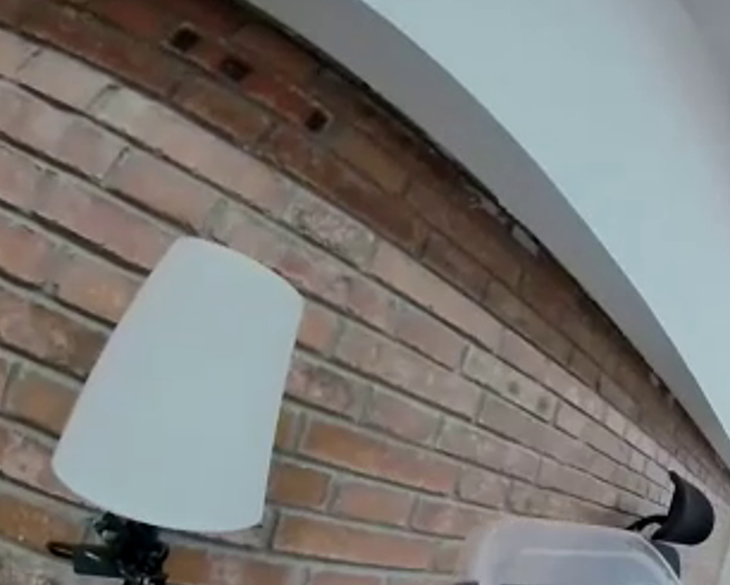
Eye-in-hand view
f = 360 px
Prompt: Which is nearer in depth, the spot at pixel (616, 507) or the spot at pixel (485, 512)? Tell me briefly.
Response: That's the spot at pixel (485, 512).

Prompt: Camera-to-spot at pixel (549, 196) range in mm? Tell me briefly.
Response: About 473 millimetres from the camera.

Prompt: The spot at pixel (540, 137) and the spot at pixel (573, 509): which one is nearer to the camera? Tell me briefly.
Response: The spot at pixel (540, 137), I think.

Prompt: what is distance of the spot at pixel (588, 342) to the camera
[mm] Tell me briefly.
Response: 649 millimetres.

